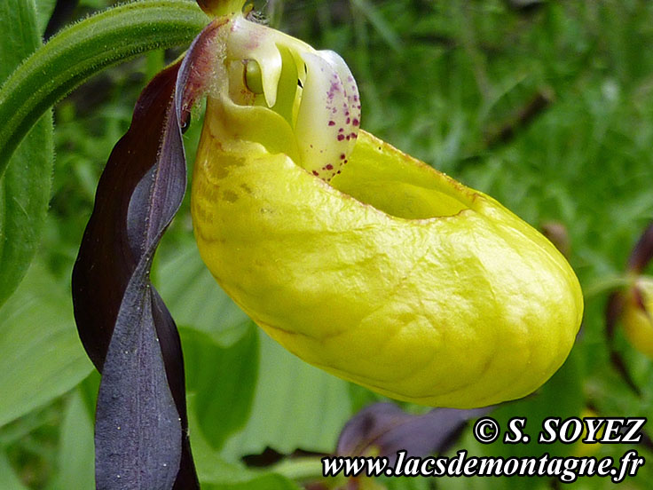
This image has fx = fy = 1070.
Q1. Is the point at [451, 192] in excess of 2 inches from the lens?
[A] No
[B] Yes
A1. [B]

Q2. Is the yellow slipper-shaped pouch located at [367, 239] in excess of 2 inches from the lens?
[A] Yes
[B] No
A2. [A]

Q3. Is the maroon petal located at [129, 290] in excess of 2.4 inches from the lens?
[A] No
[B] Yes
A3. [B]

Q4. Is the point at [500, 261] in excess of 2.5 inches from the lens?
[A] No
[B] Yes
A4. [B]

